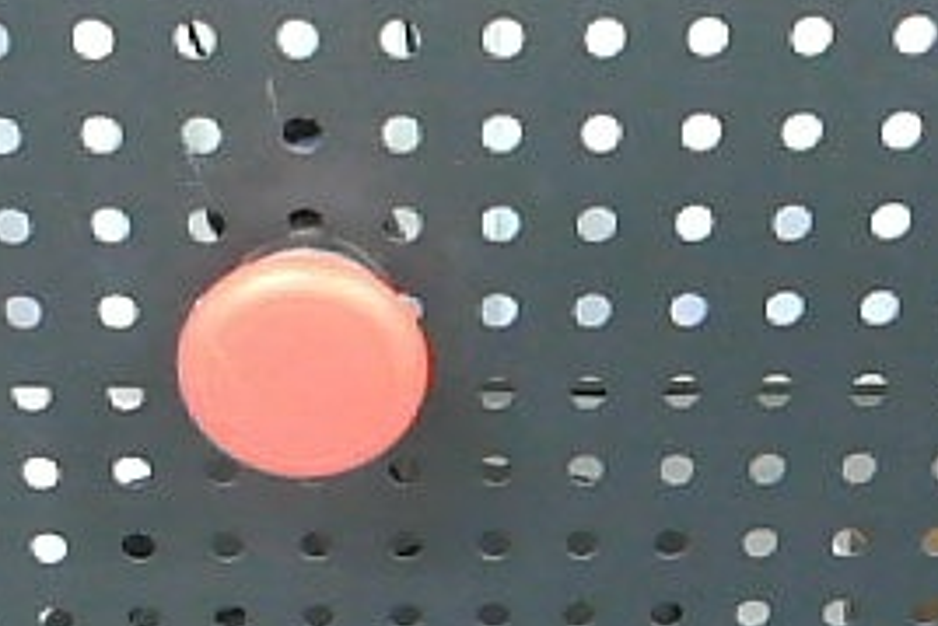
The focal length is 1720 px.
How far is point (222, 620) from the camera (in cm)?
31.4
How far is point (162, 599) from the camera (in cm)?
31.1
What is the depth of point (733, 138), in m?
0.271
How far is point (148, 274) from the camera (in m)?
0.282
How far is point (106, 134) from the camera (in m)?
0.272
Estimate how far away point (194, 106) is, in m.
0.270
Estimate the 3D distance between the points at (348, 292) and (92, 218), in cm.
4.7
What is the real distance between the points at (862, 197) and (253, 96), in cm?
9.8
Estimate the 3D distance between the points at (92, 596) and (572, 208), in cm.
11.2
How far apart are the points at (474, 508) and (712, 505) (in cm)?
4.2
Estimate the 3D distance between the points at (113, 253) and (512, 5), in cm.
7.6
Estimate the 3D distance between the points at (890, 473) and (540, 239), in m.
0.077
